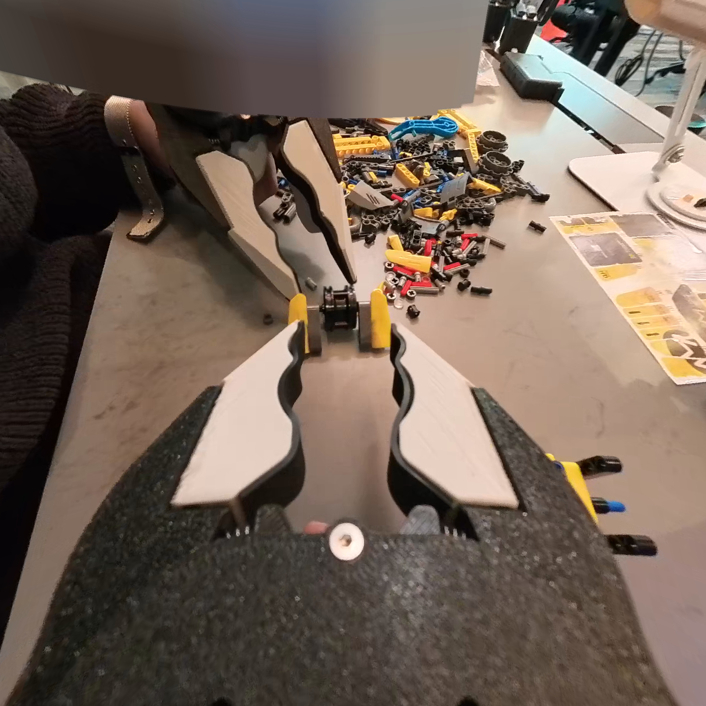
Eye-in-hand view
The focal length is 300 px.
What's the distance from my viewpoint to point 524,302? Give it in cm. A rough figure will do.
24
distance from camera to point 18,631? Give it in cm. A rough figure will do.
12
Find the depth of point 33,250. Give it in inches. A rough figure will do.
8
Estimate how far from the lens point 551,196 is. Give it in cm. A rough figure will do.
32
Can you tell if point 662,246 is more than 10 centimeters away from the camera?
yes
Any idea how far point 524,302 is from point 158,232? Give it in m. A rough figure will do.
0.31
